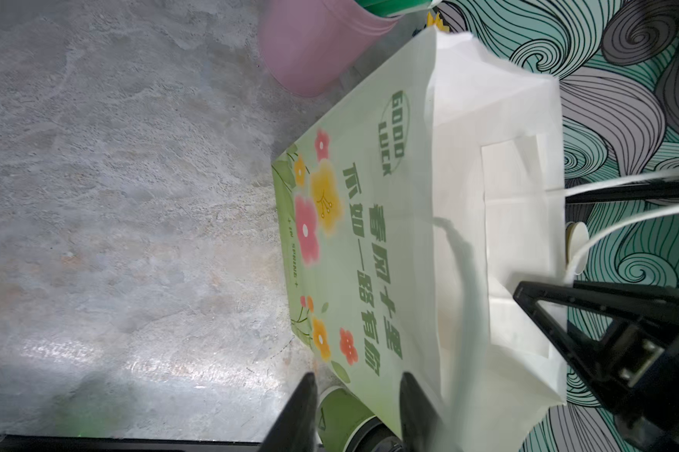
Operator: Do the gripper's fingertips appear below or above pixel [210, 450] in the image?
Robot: above
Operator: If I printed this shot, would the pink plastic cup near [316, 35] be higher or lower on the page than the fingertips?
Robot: higher
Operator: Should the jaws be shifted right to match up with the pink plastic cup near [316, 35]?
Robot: no
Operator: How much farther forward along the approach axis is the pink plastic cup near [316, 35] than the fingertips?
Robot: approx. 9.3 inches
